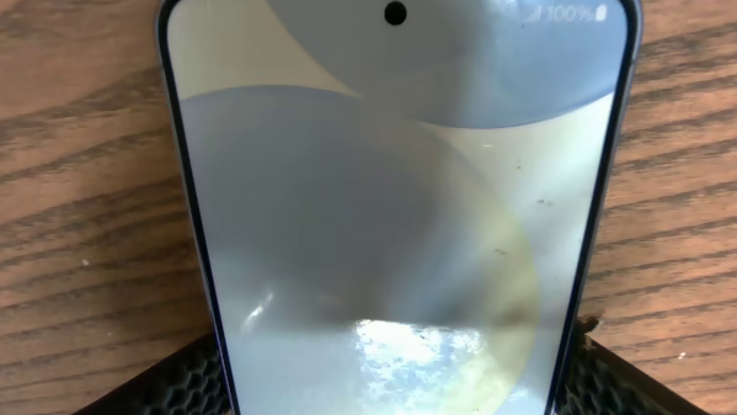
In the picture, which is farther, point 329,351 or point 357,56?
point 329,351

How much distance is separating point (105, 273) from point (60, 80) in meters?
0.041

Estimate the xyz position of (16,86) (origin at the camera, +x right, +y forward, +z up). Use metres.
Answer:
(-0.064, 0.074, 0.022)

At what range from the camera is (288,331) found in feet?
0.275

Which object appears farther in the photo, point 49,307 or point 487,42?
point 49,307

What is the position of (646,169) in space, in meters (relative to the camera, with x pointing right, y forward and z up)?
(0.055, 0.078, 0.008)

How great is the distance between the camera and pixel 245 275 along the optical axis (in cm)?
7.8

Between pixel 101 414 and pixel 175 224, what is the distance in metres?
0.036

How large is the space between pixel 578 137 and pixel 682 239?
0.041 meters

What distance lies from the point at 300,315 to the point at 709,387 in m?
0.106

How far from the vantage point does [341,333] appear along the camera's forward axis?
0.084 meters

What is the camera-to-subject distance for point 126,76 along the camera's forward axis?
73 mm

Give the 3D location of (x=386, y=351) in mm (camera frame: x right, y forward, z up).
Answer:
(4, 85, -31)

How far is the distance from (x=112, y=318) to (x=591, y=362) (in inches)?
4.24

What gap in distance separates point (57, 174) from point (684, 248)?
132 mm

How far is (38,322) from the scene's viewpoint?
9.4 cm

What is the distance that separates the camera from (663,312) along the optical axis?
9.1 cm

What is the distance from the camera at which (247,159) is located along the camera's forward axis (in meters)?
0.069

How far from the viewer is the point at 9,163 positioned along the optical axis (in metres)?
0.080

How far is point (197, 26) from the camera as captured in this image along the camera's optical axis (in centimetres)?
6.1
